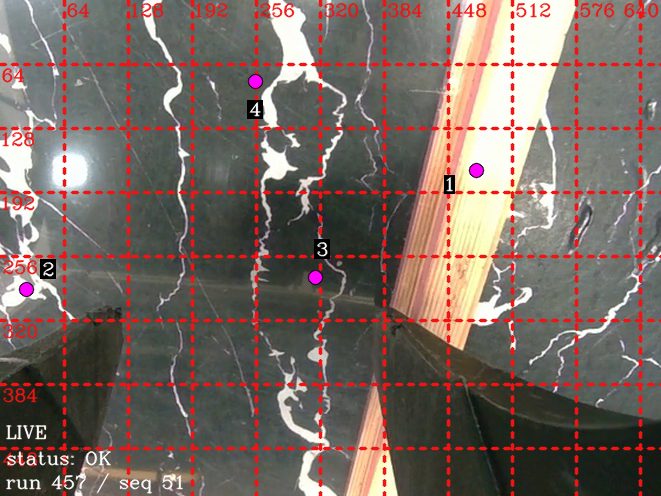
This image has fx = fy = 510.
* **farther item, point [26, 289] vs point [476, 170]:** point [26, 289]
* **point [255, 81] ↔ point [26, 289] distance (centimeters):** 11.5
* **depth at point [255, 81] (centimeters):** 14.3
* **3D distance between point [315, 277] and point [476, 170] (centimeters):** 6.0
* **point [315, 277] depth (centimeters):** 16.7
